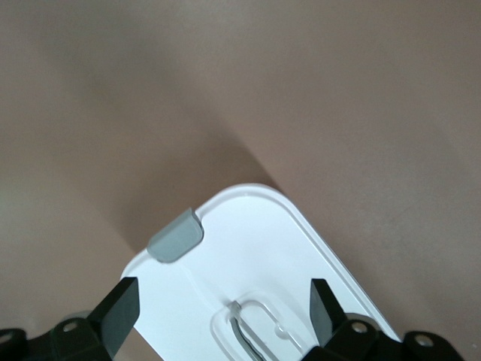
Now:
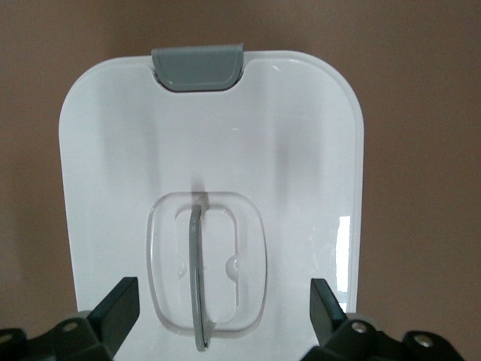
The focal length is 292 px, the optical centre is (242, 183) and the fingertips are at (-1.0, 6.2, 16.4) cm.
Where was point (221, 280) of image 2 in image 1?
[279, 343]
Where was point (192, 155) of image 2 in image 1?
[210, 287]
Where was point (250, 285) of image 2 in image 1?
[299, 334]
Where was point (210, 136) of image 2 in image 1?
[212, 271]
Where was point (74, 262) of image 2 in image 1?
out of view
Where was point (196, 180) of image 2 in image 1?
[223, 299]
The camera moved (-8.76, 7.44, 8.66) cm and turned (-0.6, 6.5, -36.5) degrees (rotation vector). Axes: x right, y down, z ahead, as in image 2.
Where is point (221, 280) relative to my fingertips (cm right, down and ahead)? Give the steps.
Match in image 1: (279, 343)
Lens distortion: small
With the camera's turn undone = (279, 343) rotated by (0.6, -6.5, 36.5) degrees = (146, 321)
Parallax in x = 146 - 221 = -75 px
Pixels from centre = 146 - 242 = -96 px
Depth = (focal length * move right - pixels from centre * move ahead) / parallax = (292 * (-8.76) - (-96) * 8.66) / (-75) = (-2557.92 - (-831.36)) / (-75) = -1726.56 / (-75) = 23.0 cm
Right of the camera = (x - centre x) * depth / focal length = (221 - 242) * 23.0 / 292 = -1.7 cm
Down from the camera = (y - centre y) * depth / focal length = (280 - 183) * 23.0 / 292 = 7.6 cm
From the fingertips = (right, down, depth) - fingertips = (-1.7, 7.6, 23.0) - (-1.0, 6.2, 16.4) = (-0.7, 1.4, 6.6) cm
Is that point where the fingertips would close? no
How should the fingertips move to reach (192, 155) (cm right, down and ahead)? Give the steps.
Match in image 1: (210, 287)
Lens distortion: small
With the camera's turn undone = (210, 287) rotated by (0.6, -6.5, 36.5) degrees = (121, 236)
Parallax in y = 236 - 155 = 81 px
Pixels from centre = 236 - 183 = 53 px
Depth = (focal length * move down - pixels from centre * move ahead) / parallax = (292 * 7.44 - 53 * 8.66) / 81 = (2172.48 - 458.98) / 81 = 1713.5 / 81 = 21.2 cm
Right of the camera = (x - centre x) * depth / focal length = (192 - 242) * 21.2 / 292 = -3.6 cm
Down from the camera = (y - centre y) * depth / focal length = (155 - 183) * 21.2 / 292 = -2.0 cm
From the fingertips = (right, down, depth) - fingertips = (-3.6, -2.0, 21.2) - (-1.0, 6.2, 16.4) = (-2.6, -8.2, 4.8) cm
Is that point where the fingertips would close? no
